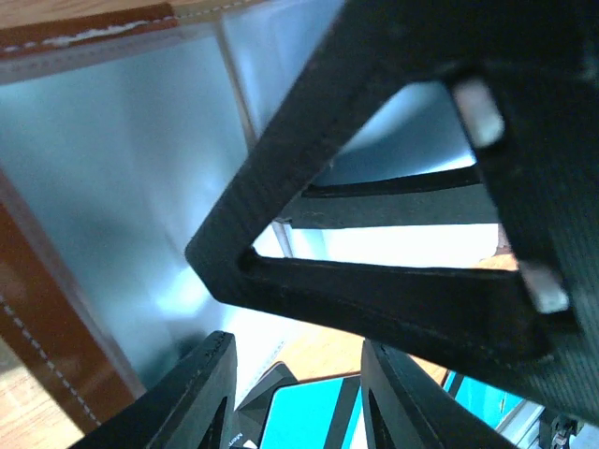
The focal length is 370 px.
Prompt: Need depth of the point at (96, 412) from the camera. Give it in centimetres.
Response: about 10.4 centimetres

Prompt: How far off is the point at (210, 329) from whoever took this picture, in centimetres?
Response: about 11.7 centimetres

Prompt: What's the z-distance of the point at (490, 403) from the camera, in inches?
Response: about 10.3 inches

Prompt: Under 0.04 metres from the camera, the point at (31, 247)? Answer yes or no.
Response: no

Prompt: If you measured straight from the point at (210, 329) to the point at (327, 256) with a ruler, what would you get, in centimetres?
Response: about 4.8 centimetres

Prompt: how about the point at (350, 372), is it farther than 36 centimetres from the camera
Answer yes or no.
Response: no

